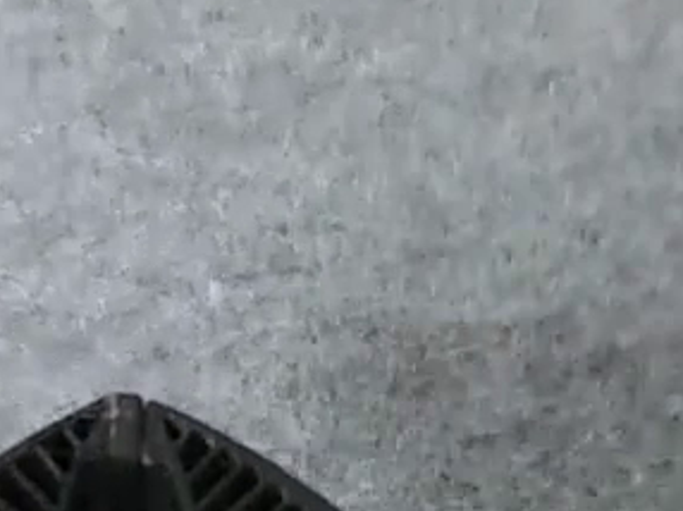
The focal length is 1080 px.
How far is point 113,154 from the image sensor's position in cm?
18.9

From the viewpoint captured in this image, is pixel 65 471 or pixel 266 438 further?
pixel 266 438

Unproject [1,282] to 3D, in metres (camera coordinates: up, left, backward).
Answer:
(-0.005, 0.059, -0.185)

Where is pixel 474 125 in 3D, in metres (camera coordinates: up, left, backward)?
(0.022, -0.022, -0.185)

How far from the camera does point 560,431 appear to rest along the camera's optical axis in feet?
0.559

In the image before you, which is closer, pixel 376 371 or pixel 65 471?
pixel 65 471

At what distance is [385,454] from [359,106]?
0.059m

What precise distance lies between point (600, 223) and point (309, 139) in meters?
0.048

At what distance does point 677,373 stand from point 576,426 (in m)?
0.017

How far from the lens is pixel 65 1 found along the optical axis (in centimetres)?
20.1

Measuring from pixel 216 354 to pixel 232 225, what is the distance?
22mm

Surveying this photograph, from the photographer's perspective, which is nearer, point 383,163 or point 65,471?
point 65,471

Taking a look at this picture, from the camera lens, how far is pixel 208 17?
0.197 meters

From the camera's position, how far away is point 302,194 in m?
0.184

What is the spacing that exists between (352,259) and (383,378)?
20 millimetres

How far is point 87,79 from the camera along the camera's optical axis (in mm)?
196

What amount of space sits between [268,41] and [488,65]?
0.126ft

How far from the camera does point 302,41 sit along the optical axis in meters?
0.193

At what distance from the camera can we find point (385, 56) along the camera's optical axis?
0.191 meters

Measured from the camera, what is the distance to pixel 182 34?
0.646 feet

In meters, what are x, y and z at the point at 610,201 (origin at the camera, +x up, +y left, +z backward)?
(0.008, -0.042, -0.179)
